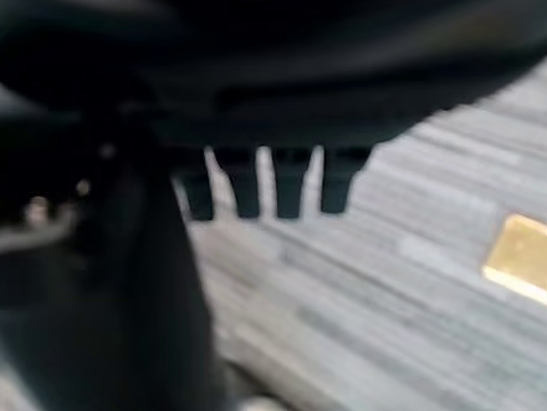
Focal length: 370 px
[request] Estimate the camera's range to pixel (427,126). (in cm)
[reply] 70.5 cm
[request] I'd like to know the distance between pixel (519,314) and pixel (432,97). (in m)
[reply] 0.596 m
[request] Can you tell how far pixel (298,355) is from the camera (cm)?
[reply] 59.8 cm
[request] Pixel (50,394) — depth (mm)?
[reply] 82 mm
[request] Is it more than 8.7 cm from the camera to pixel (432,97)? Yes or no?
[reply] no
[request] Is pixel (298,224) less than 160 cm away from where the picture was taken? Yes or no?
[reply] yes
